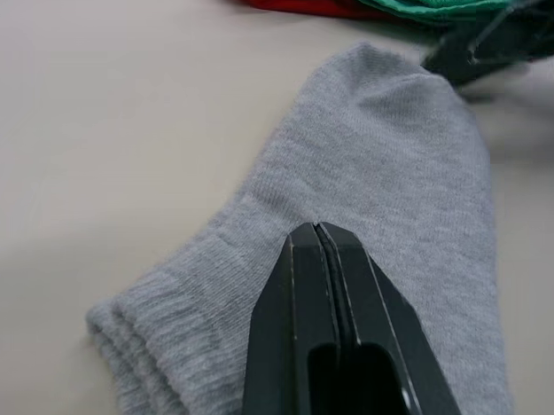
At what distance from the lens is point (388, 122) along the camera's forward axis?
0.460 ft

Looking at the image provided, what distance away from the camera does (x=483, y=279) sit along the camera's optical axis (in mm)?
99

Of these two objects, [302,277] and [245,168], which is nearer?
[302,277]

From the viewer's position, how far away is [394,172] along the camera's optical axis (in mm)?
125

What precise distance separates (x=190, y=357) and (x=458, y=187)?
0.105 metres

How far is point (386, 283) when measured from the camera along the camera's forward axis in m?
0.067

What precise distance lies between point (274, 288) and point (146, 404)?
3.4 centimetres

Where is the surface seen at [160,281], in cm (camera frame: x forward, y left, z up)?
(7.7, 2.6, -1.6)

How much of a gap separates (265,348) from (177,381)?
22 millimetres

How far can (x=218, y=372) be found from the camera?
0.070 meters

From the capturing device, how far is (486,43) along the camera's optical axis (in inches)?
6.32

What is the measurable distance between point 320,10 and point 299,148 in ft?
0.550

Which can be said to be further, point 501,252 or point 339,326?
point 501,252

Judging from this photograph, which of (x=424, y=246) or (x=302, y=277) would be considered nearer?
(x=302, y=277)

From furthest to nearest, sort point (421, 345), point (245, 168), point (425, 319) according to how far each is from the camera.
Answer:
point (245, 168) > point (425, 319) > point (421, 345)

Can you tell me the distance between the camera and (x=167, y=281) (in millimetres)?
77

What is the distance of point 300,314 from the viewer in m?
0.060

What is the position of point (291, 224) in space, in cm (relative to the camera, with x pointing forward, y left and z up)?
(10.0, -0.4, -0.5)

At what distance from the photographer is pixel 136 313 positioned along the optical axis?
7.1 centimetres

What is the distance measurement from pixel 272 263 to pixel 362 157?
0.187 feet

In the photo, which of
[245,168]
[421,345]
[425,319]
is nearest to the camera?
[421,345]

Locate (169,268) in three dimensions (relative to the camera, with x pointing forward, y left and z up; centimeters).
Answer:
(8.1, 2.5, -1.4)
